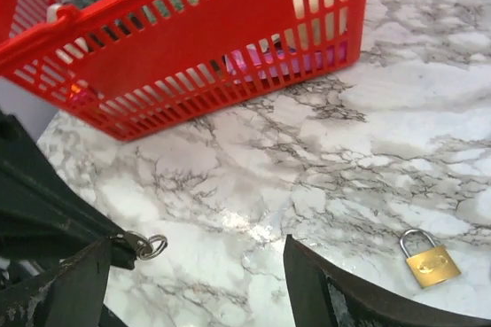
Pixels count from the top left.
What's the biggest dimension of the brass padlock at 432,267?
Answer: 5.8 cm
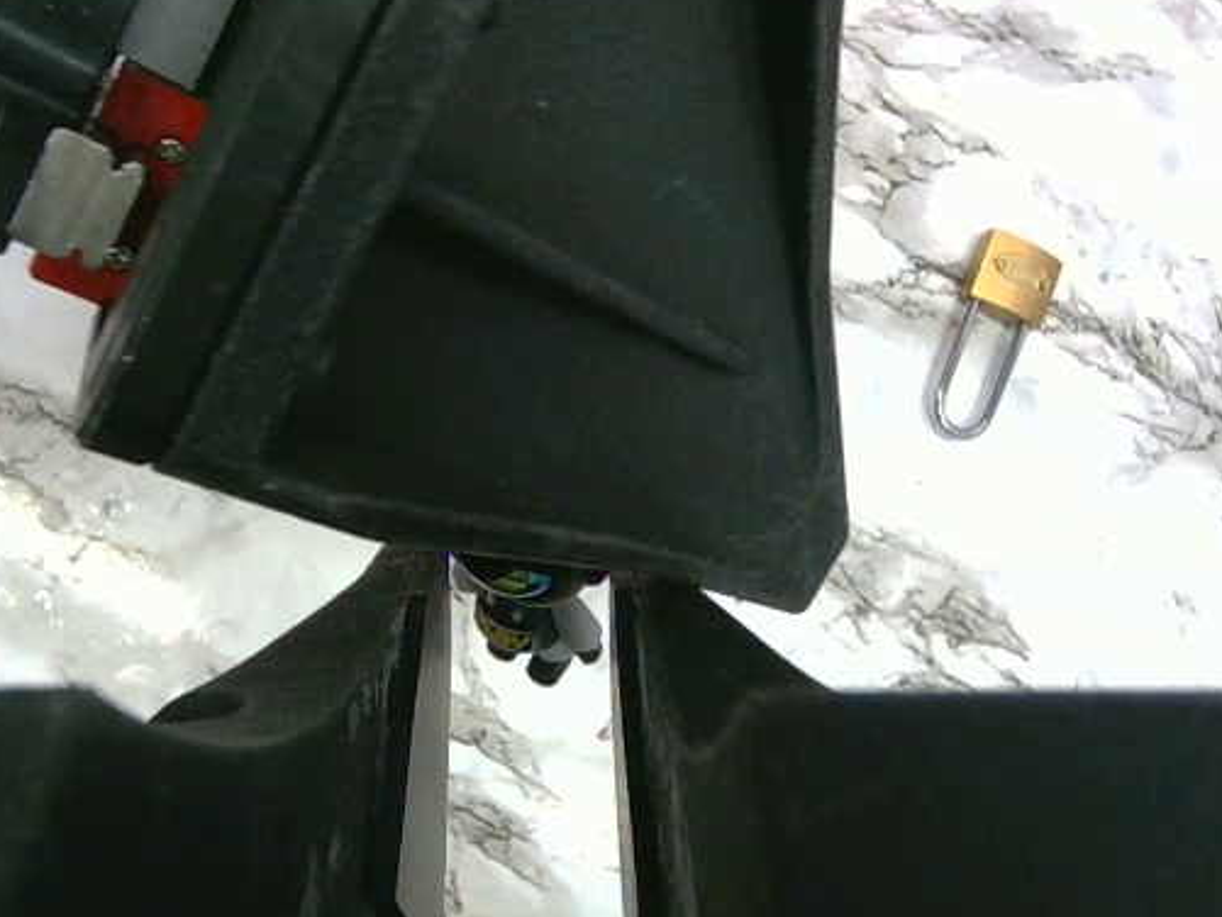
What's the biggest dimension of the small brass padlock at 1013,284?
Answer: 7.3 cm
